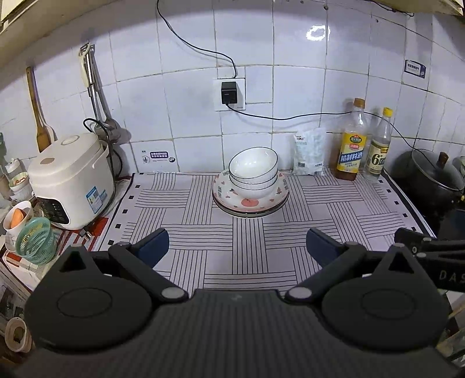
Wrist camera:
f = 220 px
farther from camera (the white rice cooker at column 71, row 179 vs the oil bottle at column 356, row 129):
oil bottle
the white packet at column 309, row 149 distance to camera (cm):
62
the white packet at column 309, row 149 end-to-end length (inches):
5
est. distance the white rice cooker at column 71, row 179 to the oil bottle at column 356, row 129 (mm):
780
